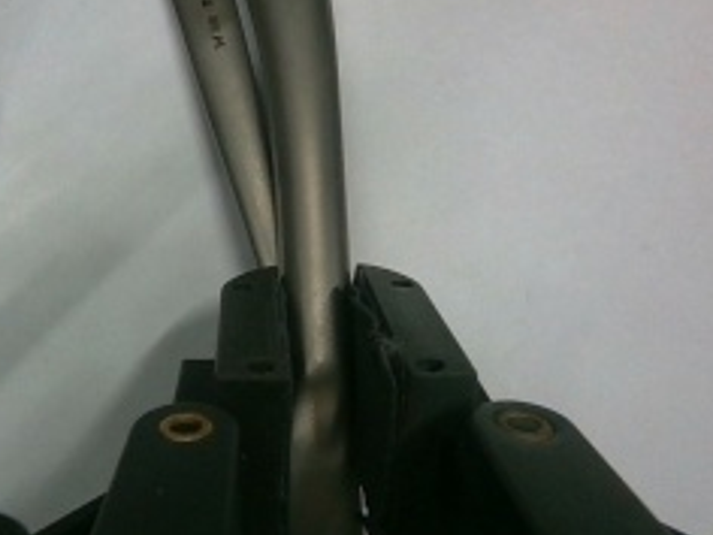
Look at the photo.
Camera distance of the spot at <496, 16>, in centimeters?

14.9 cm.

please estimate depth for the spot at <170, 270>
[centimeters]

11.4 cm.

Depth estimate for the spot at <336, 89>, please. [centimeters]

11.3 cm.

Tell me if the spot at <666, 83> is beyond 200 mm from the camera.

No.

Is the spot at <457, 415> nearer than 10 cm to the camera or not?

Yes.

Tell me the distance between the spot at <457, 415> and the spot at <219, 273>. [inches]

2.2 in.

